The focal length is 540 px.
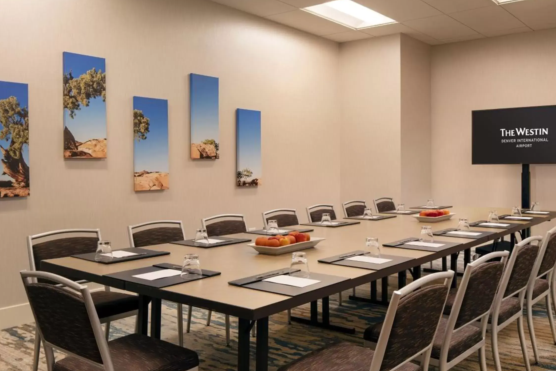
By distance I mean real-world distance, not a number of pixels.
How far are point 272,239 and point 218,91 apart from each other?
11.8 ft

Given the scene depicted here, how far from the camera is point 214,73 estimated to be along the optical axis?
6.41m

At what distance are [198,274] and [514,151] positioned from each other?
634 centimetres

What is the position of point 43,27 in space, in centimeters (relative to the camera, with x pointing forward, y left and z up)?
(487, 204, 137)

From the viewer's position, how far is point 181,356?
2.36 metres

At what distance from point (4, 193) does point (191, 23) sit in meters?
2.75

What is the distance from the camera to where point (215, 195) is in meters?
6.44

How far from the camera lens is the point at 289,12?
6.86 m

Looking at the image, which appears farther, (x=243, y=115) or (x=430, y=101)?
(x=430, y=101)

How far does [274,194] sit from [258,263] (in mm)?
4332

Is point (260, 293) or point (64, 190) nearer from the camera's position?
point (260, 293)

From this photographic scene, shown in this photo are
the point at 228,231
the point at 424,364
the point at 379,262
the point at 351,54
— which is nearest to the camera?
the point at 424,364

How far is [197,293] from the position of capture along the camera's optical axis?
226cm

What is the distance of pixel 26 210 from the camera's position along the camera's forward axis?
15.6 feet

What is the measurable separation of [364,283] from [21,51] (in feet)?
12.1

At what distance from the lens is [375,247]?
3.14m

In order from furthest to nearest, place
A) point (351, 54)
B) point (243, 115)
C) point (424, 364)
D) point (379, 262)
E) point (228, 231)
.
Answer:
point (351, 54), point (243, 115), point (228, 231), point (379, 262), point (424, 364)

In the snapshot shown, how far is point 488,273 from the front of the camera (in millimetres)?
2381

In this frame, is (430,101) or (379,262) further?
(430,101)

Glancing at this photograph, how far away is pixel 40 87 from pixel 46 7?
70 centimetres

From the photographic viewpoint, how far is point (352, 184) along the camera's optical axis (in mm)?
8406

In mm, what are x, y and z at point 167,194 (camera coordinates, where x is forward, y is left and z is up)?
(5900, 1182, -95)

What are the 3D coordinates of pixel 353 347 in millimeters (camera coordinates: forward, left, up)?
(2431, -344, -738)
